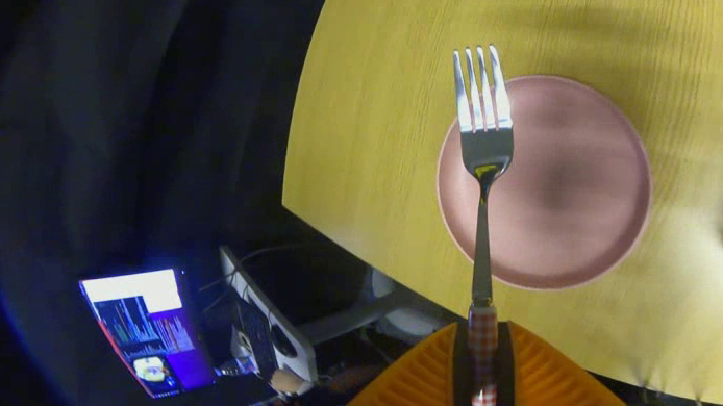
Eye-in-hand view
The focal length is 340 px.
**dist point column 648, row 216 to the pink plate located at column 576, row 198? Give it in cm.**
7.1cm

**For the pink plate located at column 576, row 198 and point column 301, row 272, which is farther from the camera?**
point column 301, row 272

**How far does point column 593, row 258 lie from the point of view of this shot? Give it in cm.**
24.5cm

**In the actual world, the wooden table located at column 707, row 67 is how far from point column 430, row 175? Give it in cm.**
32.2cm

**I'd like the distance from the camera to the wooden table located at column 707, row 67. Give it in cm.**
14.4cm

**How far from the camera would you say point column 430, row 175 is? Give it in cm.**
39.2cm

**Work out whether point column 380, row 81 or point column 239, row 348 is the more distant one.**
point column 239, row 348

**Pick the nearer of point column 648, row 216 and point column 362, row 178.**
point column 648, row 216

